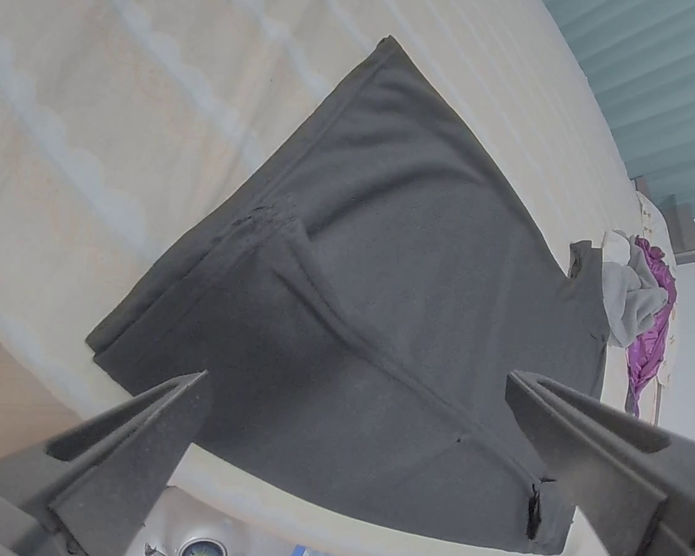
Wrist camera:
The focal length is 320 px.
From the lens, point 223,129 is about 16.0 centimetres away.
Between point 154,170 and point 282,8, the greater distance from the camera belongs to point 282,8.
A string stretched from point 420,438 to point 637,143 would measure 191.7 centimetres.
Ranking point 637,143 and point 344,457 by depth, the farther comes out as point 637,143.
